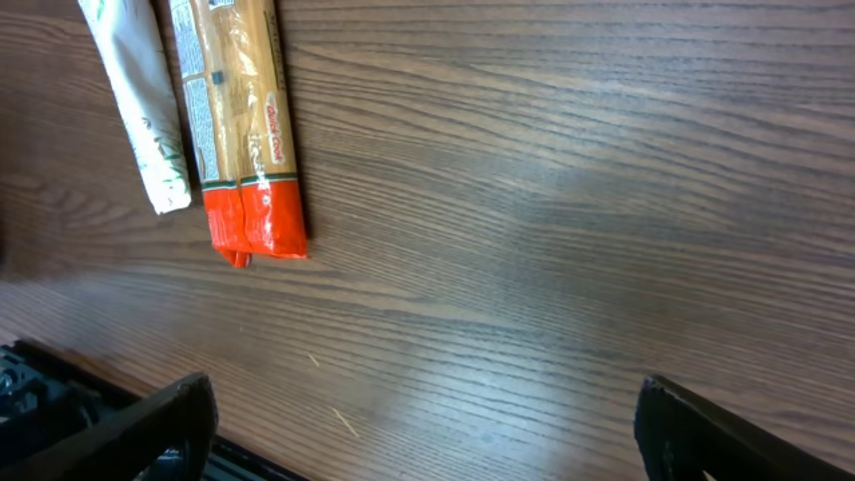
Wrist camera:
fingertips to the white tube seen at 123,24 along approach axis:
0.290 metres
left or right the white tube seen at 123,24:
left
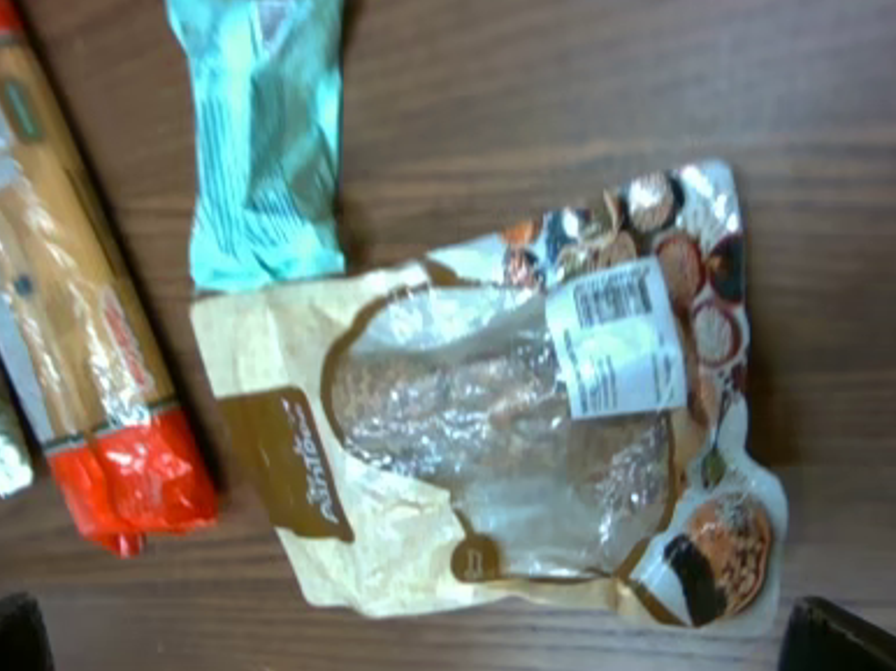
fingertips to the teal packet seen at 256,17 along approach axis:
0.223 metres
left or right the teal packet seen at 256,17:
left
